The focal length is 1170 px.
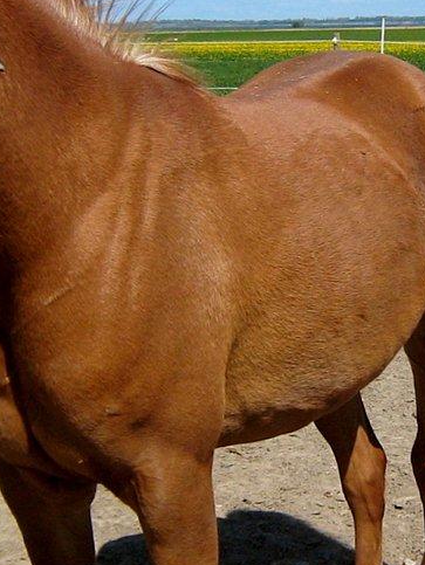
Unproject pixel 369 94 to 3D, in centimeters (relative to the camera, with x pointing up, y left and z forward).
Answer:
(62, -51, 389)

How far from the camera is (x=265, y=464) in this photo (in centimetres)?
546

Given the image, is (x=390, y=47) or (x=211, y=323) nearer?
(x=211, y=323)

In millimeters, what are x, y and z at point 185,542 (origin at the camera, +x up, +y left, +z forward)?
(-599, 62, 2680)

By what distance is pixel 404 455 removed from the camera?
5493mm

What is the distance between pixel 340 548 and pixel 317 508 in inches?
12.3

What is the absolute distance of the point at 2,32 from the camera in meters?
2.44

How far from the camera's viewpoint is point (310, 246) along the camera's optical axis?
3121 millimetres

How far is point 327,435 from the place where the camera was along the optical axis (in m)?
4.14

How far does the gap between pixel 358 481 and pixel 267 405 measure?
46.0 inches

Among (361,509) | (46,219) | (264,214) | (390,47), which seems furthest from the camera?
(390,47)

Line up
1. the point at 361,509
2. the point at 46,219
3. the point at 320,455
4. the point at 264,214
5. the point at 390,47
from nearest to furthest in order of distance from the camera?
the point at 46,219, the point at 264,214, the point at 361,509, the point at 320,455, the point at 390,47

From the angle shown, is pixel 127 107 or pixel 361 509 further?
pixel 361 509

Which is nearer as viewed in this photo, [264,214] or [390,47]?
[264,214]

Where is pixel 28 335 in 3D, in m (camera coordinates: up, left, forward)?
(-0.11, 0.40, 2.53)

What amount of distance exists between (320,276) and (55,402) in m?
0.91

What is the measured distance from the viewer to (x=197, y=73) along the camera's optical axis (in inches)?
124

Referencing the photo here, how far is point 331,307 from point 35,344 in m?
0.96

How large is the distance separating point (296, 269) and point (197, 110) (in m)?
0.48

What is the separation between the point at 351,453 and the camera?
13.5ft

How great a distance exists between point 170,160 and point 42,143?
14.6 inches

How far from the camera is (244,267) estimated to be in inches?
114

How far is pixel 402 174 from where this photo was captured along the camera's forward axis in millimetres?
3621
